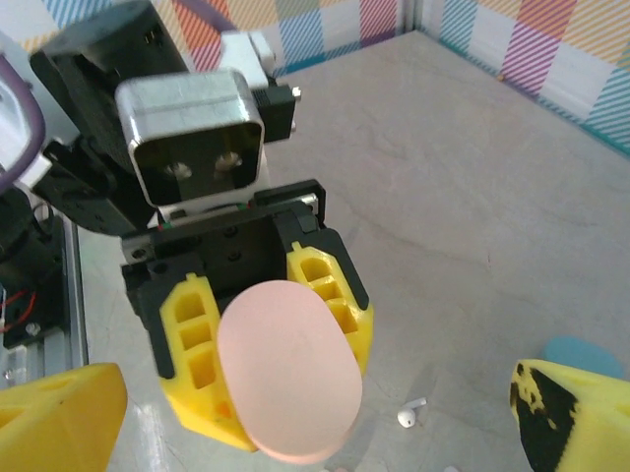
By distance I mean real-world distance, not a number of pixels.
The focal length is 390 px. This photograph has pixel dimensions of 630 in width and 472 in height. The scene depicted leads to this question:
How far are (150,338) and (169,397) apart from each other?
0.022 meters

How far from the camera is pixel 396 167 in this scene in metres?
0.547

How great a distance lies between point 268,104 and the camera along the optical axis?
13.5 centimetres

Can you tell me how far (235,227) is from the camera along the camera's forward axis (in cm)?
17.0

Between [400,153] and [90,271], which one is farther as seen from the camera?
[400,153]

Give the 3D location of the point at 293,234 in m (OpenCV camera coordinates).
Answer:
(-0.007, -0.001, 0.167)

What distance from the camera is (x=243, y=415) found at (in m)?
0.114

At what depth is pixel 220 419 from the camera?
126 mm

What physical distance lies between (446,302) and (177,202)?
340mm

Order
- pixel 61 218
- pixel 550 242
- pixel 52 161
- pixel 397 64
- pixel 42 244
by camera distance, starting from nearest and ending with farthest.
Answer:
pixel 52 161
pixel 550 242
pixel 42 244
pixel 61 218
pixel 397 64

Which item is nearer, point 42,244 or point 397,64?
point 42,244

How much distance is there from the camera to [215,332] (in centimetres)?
13.8

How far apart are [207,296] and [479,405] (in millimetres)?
306

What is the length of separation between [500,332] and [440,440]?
123 mm

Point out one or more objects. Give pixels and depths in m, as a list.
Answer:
- case (290, 369): 0.120 m
- white earbud (409, 416): 0.338 m

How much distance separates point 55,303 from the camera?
45.8cm

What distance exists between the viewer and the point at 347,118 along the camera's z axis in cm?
63.2

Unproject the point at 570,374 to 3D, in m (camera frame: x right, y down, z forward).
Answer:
(0.055, 0.029, 0.081)
